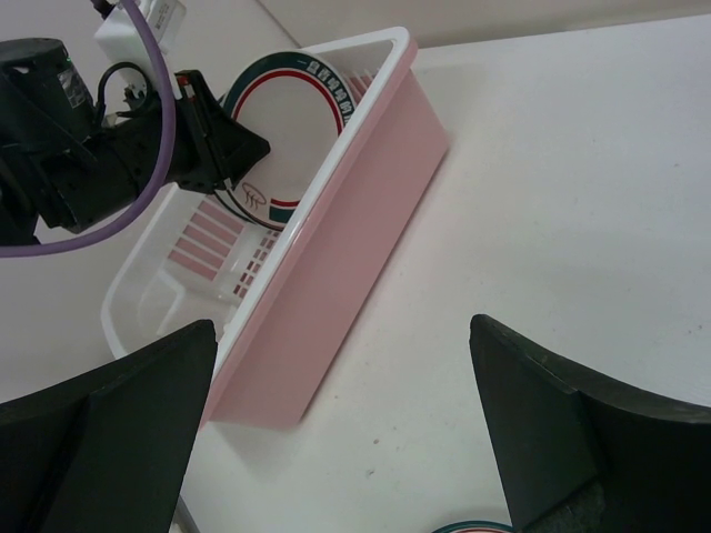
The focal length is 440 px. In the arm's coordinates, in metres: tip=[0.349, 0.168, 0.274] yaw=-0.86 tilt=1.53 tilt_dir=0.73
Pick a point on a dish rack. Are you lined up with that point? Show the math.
Dish rack: pixel (282, 294)
Going straight down, the gripper lands at: (552, 467)
Gap right in the picture: about -0.160 m
Gap up in the picture: about 0.143 m
Picture right, in the arm's axes = (cos(yaw), sin(yaw)) = (cos(-0.86), sin(-0.86)) = (0.652, -0.758)
Picture up, in the arm's axes = (-sin(yaw), cos(yaw)) = (0.758, 0.652)
Move = gap right * picture right + gap up * picture up = -0.160 * (0.652, -0.758) + 0.143 * (0.758, 0.652) = (0.004, 0.215) m
Goal = tip + move = (0.349, 0.168) + (0.004, 0.215) = (0.353, 0.383) m
Length of the move = sqrt(0.004^2 + 0.215^2) = 0.215 m
Lined up (within 0.02 m)? 0.215 >= 0.02, so no
